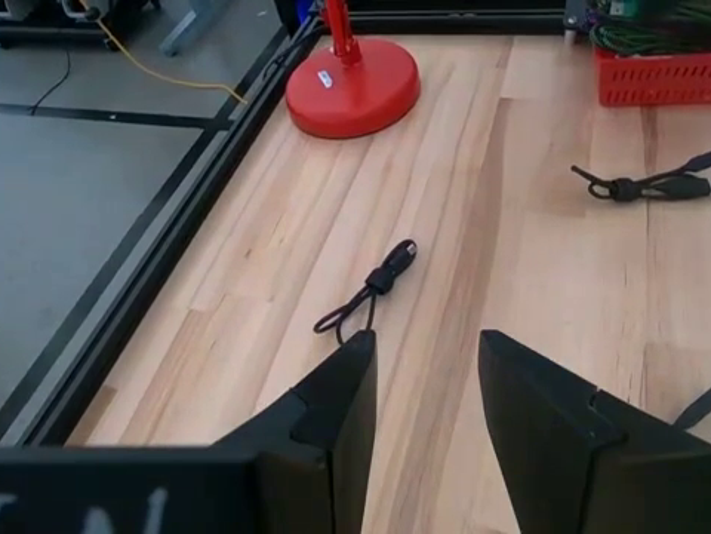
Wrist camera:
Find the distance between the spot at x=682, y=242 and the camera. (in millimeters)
Looks like 346 mm.
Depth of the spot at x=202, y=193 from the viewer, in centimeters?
It's about 47.1 cm away.
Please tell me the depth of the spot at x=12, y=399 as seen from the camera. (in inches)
It's roughly 57.6 in from the lens.
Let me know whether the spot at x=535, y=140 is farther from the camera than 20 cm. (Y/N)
Y.
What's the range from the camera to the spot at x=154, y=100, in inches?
That's 90.6 in.
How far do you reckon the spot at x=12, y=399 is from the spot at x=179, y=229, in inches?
It's about 54.7 in.
